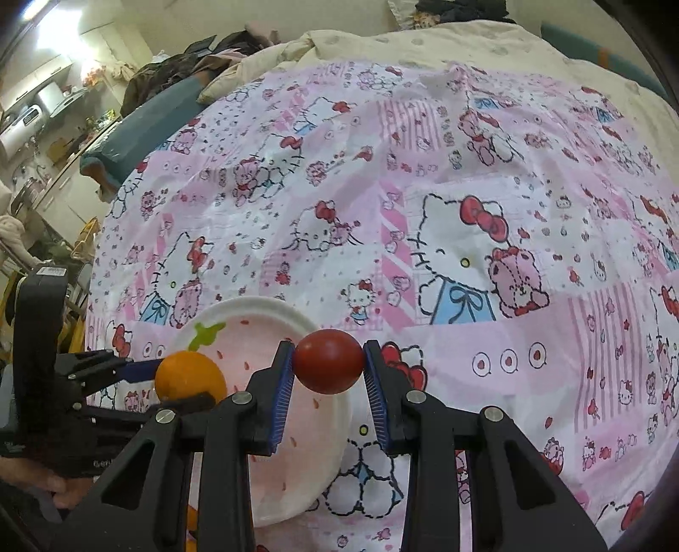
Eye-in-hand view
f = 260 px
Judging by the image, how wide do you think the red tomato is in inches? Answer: 1.1
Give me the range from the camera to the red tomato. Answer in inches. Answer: 3.9
